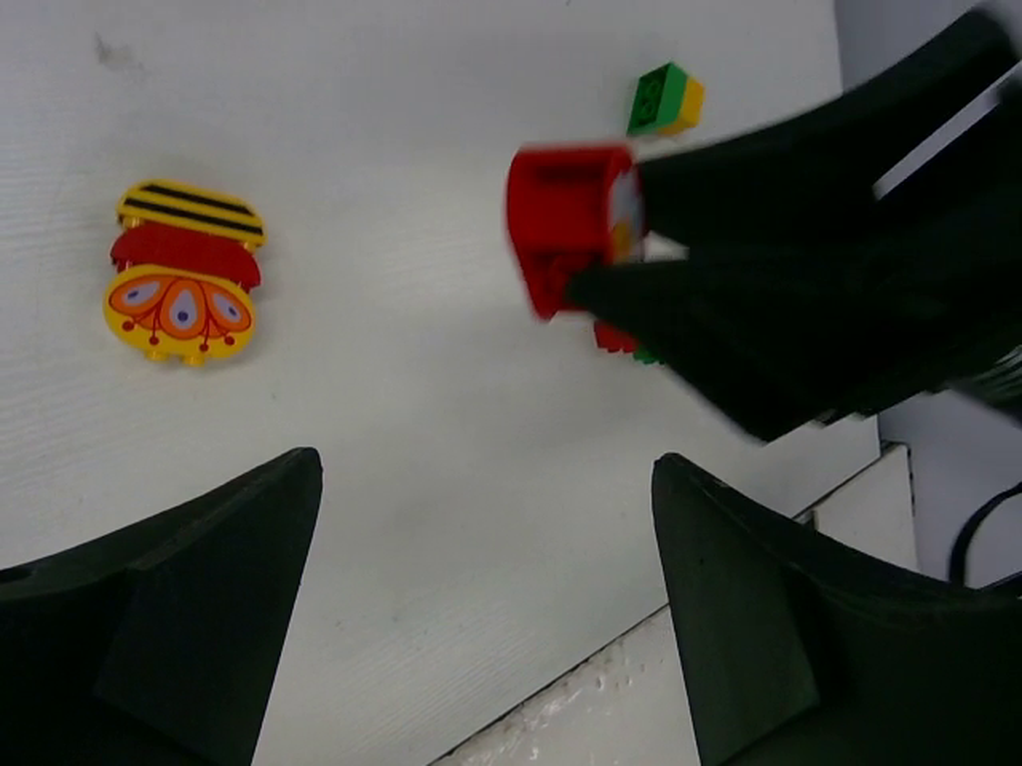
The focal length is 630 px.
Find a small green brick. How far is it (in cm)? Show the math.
Position in the image: (658, 102)
Edges: (651, 133), (666, 64)
Apparent size = sqrt((666 - 651)**2 + (133 - 64)**2) = 71 px
Actual size ~ 5.2 cm
Depth = focal length * actual size / apparent size = 630 * 5.2 / 71 = 46.1 cm
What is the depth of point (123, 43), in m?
0.29
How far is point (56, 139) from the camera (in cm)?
27.9
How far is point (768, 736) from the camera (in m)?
0.08
